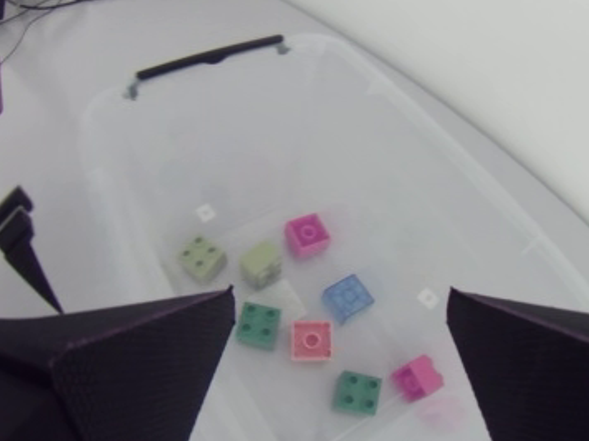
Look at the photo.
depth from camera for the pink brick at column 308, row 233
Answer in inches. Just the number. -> 13.5
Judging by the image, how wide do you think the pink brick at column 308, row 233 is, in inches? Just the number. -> 1.5
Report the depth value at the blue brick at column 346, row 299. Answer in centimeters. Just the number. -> 30.7
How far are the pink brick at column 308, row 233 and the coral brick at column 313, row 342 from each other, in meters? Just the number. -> 0.103
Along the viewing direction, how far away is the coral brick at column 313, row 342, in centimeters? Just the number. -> 28.1
